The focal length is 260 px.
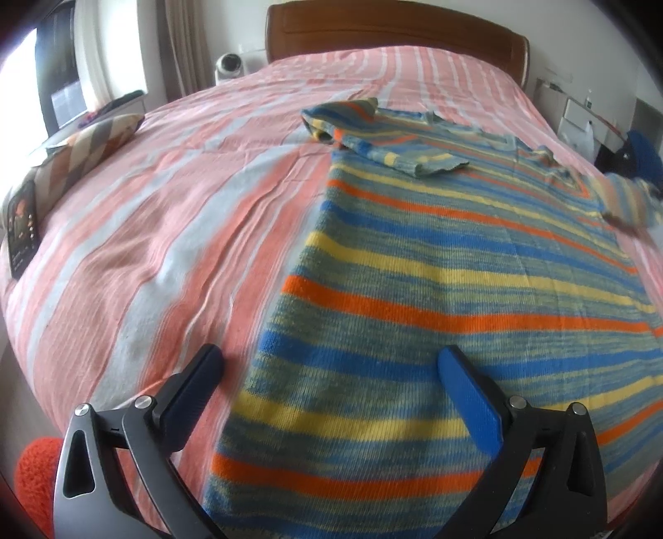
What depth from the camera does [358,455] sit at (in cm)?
7.8

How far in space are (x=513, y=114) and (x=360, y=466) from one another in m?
1.118

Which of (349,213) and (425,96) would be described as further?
(425,96)

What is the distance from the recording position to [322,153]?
230 millimetres

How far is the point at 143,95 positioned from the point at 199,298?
2.250 m

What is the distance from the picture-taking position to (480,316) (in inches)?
4.40

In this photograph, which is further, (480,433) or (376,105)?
(376,105)

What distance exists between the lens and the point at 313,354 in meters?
0.103

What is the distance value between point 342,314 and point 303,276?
2.7cm

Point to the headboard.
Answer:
[392, 26]

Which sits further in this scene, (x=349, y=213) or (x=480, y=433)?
(x=349, y=213)

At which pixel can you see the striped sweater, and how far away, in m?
(477, 282), 0.125 m

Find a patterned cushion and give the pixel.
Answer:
[89, 145]

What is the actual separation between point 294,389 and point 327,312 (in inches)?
1.48

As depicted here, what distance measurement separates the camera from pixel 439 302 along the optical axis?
0.386ft

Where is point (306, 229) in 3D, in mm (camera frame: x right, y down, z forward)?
(-14, -28, 155)

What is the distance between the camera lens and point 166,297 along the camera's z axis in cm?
12.1

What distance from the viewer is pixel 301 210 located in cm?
16.7

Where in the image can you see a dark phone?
[23, 230]

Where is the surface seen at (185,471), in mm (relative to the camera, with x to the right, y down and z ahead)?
(-60, 82, 70)

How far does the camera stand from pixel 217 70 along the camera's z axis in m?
1.364
